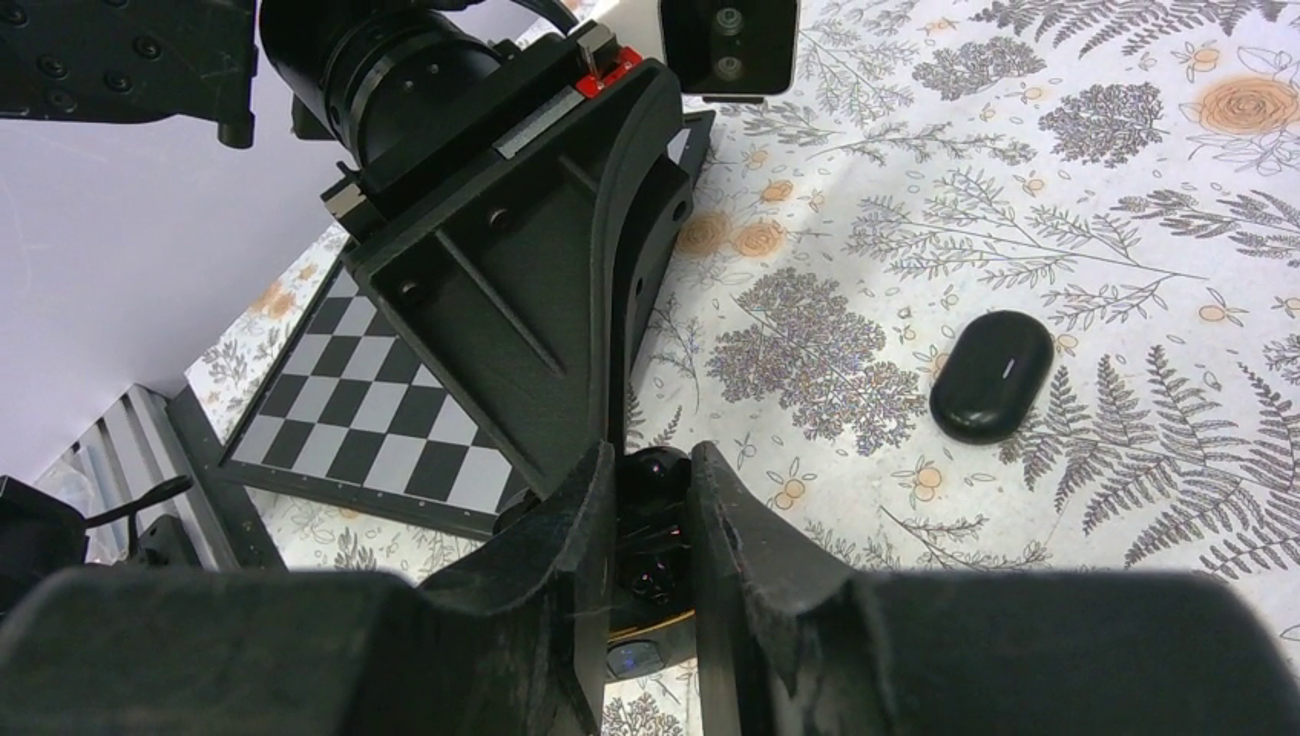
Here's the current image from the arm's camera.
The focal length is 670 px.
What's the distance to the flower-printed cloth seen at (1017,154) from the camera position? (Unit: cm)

36.7

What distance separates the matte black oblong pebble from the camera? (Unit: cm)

28.8

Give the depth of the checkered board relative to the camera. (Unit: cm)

43.6

